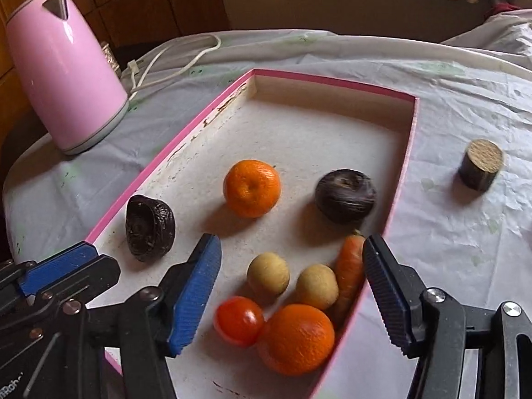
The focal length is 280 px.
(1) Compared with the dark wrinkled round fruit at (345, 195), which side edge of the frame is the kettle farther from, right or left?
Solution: Right
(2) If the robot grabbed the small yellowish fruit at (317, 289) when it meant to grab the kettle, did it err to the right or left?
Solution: Right
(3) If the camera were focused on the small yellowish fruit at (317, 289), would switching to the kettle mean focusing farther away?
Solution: Yes
